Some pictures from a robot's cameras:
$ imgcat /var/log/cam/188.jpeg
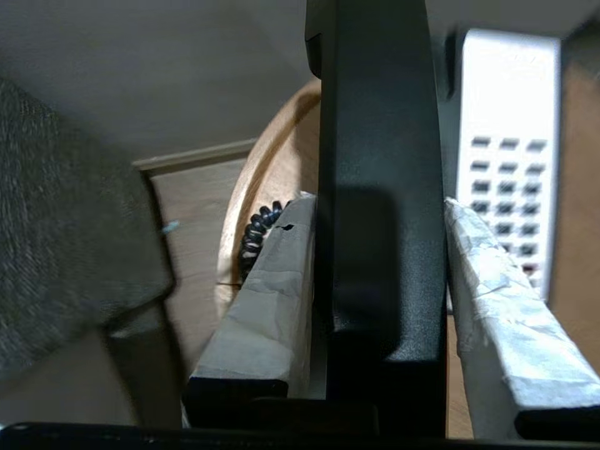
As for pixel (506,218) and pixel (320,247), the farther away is pixel (506,218).
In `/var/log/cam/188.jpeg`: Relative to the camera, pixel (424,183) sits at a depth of 10 centimetres.
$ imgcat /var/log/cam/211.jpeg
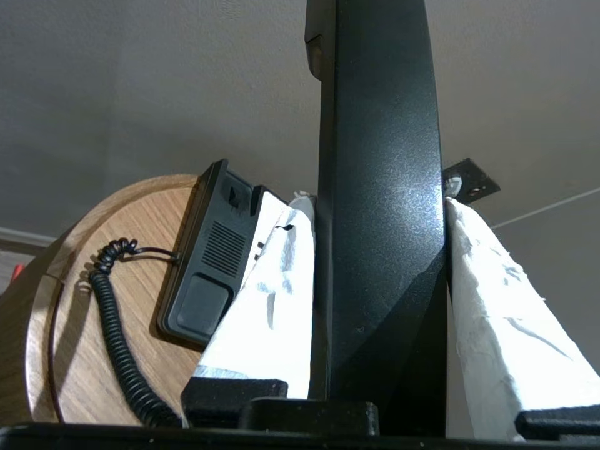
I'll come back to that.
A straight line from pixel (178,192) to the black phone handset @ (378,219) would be 42 centimetres long.
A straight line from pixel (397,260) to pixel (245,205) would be 42 centimetres long.
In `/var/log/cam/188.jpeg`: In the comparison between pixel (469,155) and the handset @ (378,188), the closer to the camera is the handset @ (378,188).
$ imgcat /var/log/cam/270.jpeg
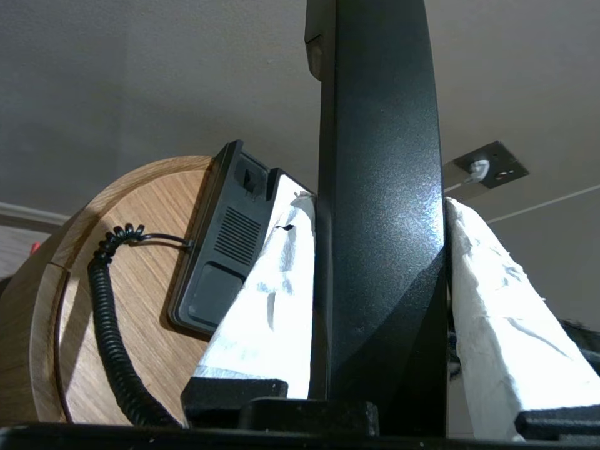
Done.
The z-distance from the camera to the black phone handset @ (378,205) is 10 centimetres.
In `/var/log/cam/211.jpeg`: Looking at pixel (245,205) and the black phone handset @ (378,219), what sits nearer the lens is the black phone handset @ (378,219).
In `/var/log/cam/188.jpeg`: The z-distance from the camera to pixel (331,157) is 10 centimetres.
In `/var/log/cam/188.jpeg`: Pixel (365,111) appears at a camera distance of 11 centimetres.
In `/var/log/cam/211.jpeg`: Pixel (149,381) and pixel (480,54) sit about 52 centimetres from each other.
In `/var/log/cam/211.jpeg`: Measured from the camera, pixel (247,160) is 66 centimetres away.
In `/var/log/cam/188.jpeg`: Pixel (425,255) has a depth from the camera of 10 centimetres.
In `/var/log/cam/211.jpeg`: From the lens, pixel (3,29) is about 42 centimetres away.
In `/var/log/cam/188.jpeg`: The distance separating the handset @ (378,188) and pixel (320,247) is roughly 2 centimetres.
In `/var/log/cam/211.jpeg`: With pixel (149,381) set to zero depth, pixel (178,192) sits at 9 centimetres.
